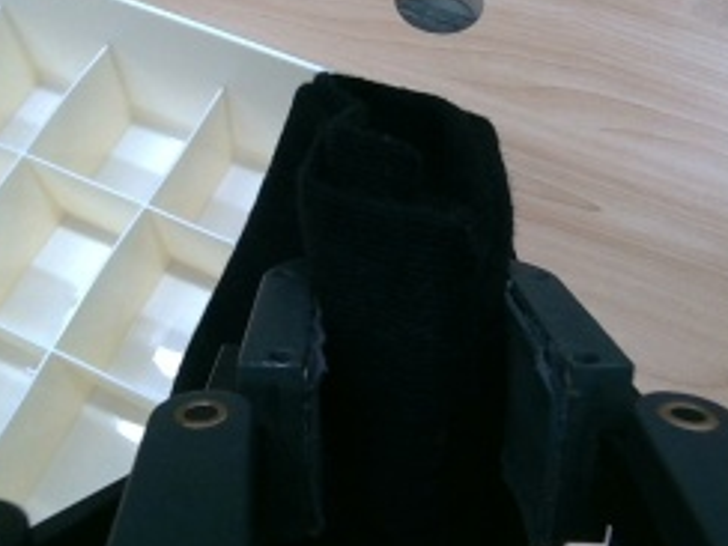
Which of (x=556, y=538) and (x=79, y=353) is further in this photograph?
(x=79, y=353)

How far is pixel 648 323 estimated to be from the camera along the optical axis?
28.5cm

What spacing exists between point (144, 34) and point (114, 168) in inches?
2.77

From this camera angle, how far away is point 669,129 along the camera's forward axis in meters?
0.33

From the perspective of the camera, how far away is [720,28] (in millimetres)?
356

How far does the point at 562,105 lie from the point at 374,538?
0.29 m

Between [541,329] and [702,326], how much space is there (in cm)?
23.8

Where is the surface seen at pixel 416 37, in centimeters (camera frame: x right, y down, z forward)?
(2.8, -12.6, 34.7)

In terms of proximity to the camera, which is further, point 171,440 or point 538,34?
point 538,34

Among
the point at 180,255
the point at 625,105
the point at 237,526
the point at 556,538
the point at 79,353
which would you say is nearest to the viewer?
the point at 237,526

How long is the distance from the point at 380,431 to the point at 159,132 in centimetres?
26.3

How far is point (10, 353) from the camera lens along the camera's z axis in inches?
10.46

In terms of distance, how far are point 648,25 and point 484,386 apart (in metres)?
0.34

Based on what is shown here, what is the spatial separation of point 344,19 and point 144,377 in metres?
0.22

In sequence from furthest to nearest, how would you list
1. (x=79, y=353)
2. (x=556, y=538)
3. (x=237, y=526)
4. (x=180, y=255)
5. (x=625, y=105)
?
(x=625, y=105) > (x=180, y=255) > (x=79, y=353) > (x=556, y=538) > (x=237, y=526)

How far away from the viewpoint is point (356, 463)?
8.6 cm

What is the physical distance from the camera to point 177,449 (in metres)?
0.06

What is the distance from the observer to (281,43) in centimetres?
34.2

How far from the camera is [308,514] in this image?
7.7 cm

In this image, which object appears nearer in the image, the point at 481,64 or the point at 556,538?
the point at 556,538

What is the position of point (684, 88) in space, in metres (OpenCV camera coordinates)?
(0.166, -0.096, 0.338)

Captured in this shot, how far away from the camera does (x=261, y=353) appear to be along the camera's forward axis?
75 mm

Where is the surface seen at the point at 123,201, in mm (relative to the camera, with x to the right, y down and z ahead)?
(-93, -28, 248)
